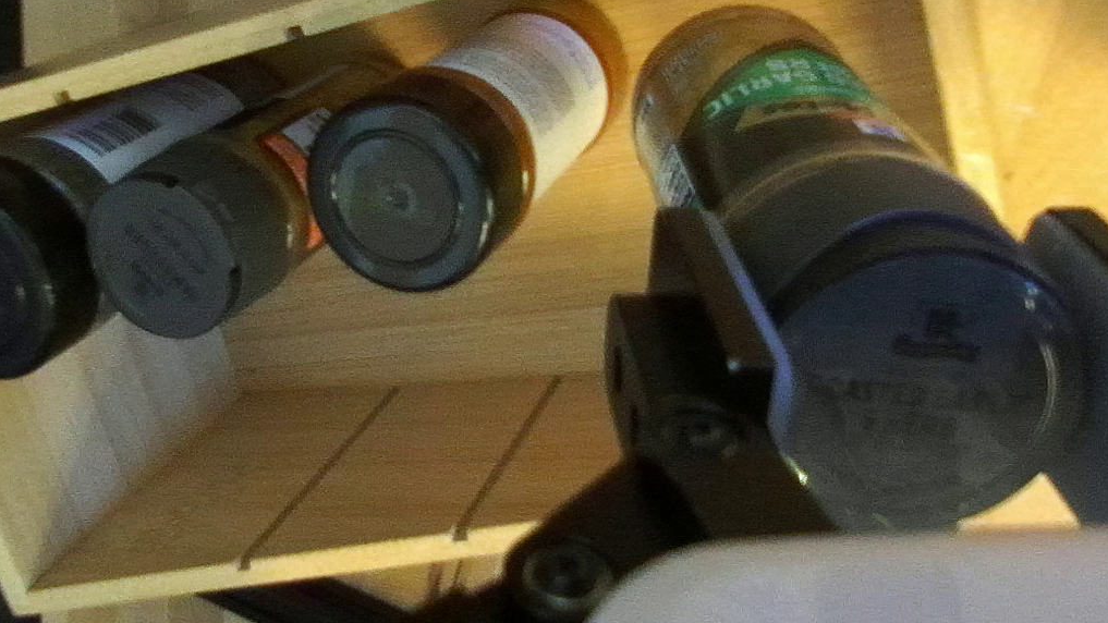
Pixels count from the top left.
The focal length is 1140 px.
The depth at the black-capped jar at (441, 156) is twenty-three centimetres.
The breadth of the black-capped jar at (441, 156) is about four centimetres.
The segment joining the green label at (790, 74) and the black-capped jar at (441, 156) has a length of seven centimetres.
The range from the camera to the green label is twenty centimetres.
